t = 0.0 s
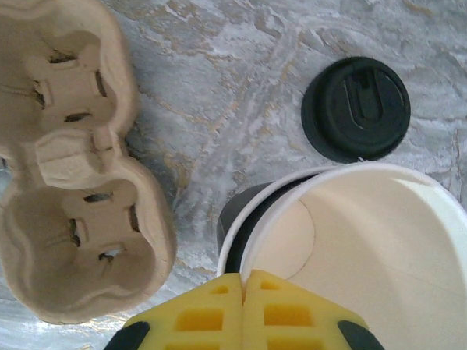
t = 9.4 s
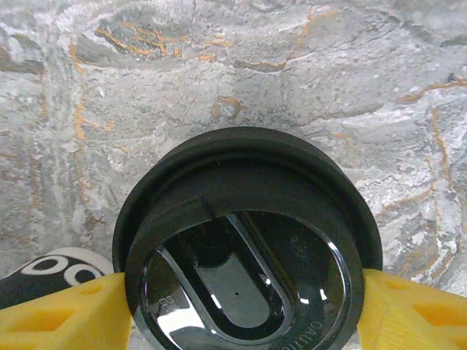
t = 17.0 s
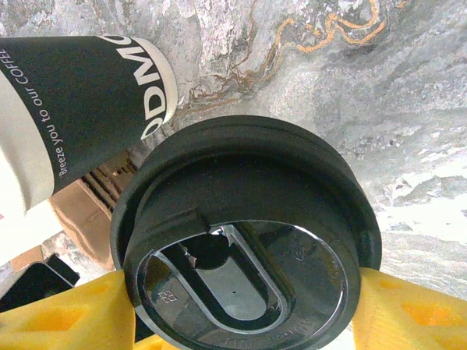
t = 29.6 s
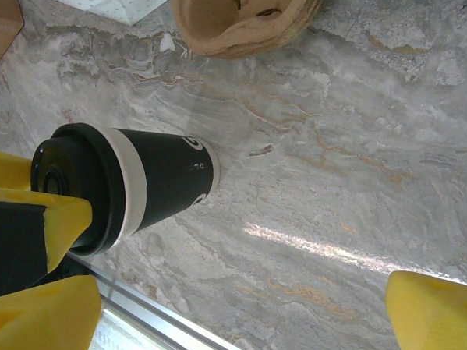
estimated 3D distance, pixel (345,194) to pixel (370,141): 41 millimetres
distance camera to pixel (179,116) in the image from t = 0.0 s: 257 millimetres
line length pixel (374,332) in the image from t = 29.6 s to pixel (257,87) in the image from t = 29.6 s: 207 millimetres
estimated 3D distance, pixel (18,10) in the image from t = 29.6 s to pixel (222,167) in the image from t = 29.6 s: 439 millimetres
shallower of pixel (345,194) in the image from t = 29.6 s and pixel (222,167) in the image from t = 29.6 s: pixel (345,194) in the image from t = 29.6 s
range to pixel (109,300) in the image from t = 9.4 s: 78 millimetres
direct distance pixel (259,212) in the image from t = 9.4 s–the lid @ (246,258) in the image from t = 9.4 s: 15 millimetres
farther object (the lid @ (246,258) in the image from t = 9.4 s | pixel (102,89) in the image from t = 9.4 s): pixel (102,89) in the image from t = 9.4 s
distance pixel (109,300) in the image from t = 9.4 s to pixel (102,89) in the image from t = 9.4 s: 107 millimetres
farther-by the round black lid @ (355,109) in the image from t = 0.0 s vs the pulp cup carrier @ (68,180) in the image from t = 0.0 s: 36 millimetres
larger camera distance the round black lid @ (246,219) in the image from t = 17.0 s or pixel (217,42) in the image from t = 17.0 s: pixel (217,42) in the image from t = 17.0 s
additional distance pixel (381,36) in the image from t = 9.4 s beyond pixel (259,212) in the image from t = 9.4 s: 52 millimetres
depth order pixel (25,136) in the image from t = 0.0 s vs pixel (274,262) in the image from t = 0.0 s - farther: pixel (25,136) in the image from t = 0.0 s
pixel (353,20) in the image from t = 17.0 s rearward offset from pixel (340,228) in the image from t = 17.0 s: 44 millimetres
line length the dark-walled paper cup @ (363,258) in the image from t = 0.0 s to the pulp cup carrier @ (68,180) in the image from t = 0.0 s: 182 millimetres
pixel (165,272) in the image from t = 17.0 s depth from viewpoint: 85 millimetres
